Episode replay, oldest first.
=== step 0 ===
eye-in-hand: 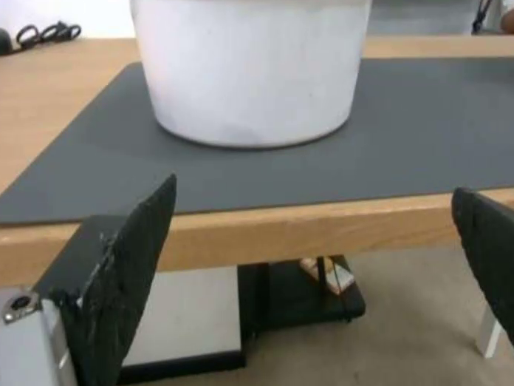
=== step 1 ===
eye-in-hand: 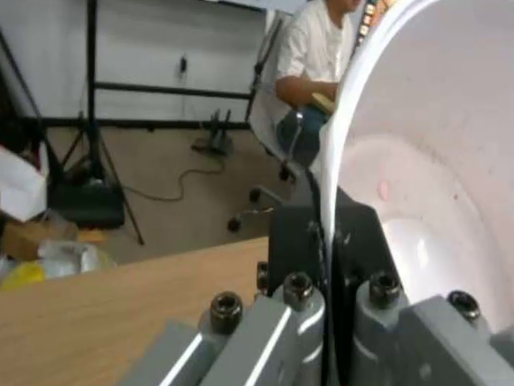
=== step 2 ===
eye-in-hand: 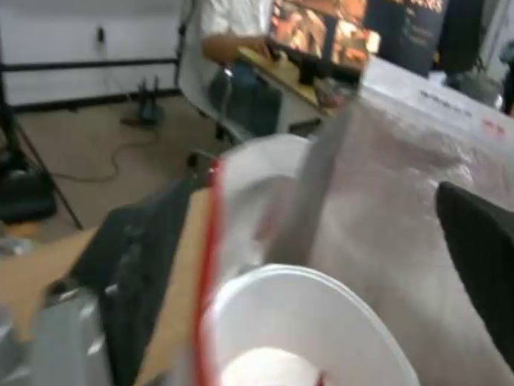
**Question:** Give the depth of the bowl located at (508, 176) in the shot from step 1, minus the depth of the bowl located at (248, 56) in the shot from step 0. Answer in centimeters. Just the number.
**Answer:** -4.9

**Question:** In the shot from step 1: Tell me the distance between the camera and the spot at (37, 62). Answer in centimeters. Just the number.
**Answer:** 245.2

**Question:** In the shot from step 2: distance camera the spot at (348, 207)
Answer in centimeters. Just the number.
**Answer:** 37.2

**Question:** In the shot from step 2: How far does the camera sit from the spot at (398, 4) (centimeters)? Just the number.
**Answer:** 126.6

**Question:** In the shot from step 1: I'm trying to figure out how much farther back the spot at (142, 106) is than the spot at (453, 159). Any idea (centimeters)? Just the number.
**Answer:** 265.5

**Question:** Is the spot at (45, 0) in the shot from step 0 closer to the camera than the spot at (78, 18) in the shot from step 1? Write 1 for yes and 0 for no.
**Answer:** 1

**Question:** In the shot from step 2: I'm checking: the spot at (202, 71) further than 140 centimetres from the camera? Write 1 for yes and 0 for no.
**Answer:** 1

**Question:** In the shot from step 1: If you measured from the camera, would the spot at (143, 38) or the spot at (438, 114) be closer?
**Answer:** spot at (438, 114)

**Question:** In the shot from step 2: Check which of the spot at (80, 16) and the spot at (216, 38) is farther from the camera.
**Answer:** spot at (80, 16)

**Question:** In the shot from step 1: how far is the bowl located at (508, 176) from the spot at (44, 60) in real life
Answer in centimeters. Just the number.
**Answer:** 281.6

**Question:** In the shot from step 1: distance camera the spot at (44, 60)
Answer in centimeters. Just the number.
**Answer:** 246.7

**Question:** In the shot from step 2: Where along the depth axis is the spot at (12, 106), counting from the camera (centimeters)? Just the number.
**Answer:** 255.5

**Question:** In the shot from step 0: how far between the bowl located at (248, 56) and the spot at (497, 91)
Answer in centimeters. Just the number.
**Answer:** 35.6

